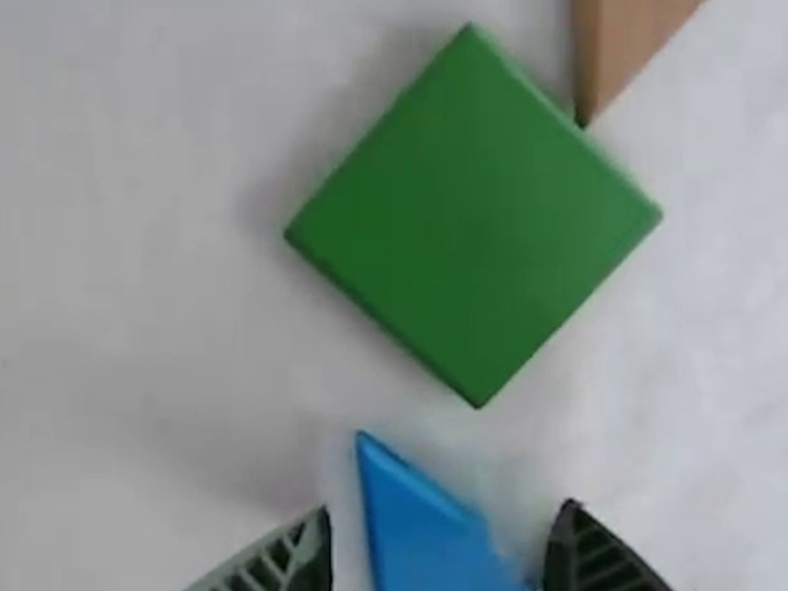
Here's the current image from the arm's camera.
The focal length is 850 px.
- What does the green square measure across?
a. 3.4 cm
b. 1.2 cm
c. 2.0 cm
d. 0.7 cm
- a
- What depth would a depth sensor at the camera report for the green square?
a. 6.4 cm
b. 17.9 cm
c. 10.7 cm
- c
